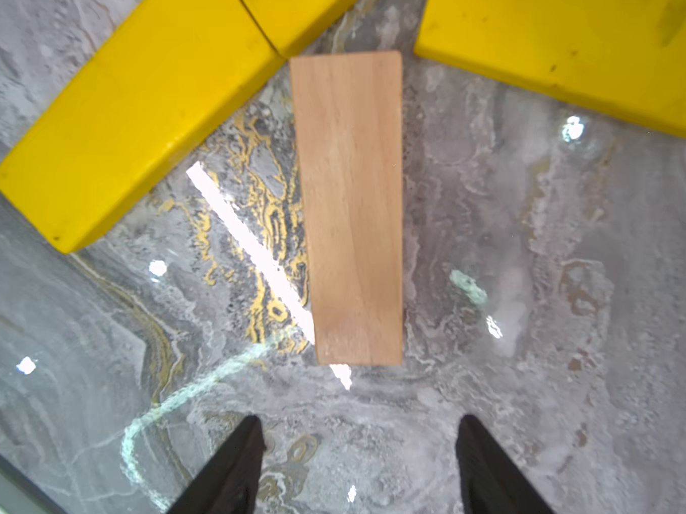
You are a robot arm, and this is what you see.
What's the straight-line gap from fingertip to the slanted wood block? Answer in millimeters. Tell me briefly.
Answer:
61mm from the fingertips.
